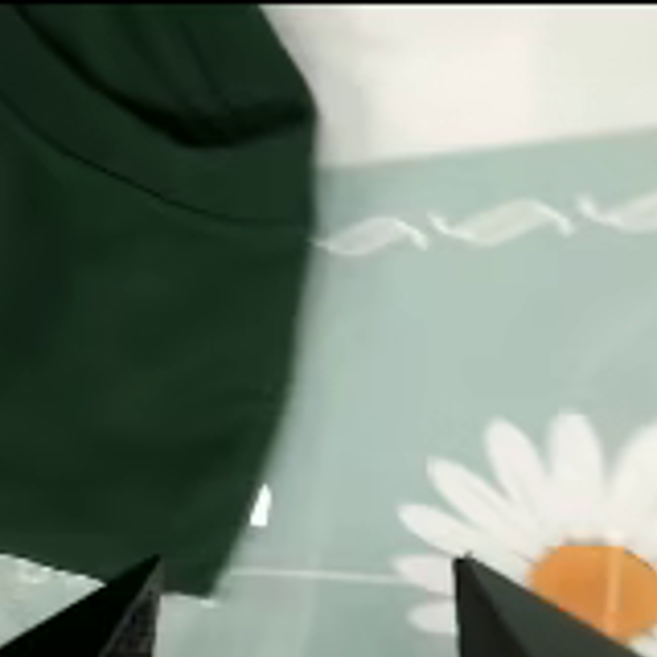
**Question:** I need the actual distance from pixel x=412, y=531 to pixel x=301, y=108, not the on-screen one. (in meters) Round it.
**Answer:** About 0.13 meters apart.

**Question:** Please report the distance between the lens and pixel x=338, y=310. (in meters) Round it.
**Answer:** It's about 0.26 meters away.

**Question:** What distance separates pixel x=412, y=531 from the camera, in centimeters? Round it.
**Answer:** Around 29 centimeters.

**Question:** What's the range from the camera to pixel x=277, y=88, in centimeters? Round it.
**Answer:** 24 centimeters, roughly.

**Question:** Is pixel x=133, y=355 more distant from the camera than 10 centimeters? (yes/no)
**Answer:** yes

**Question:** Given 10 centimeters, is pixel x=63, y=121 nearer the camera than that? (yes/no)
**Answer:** no

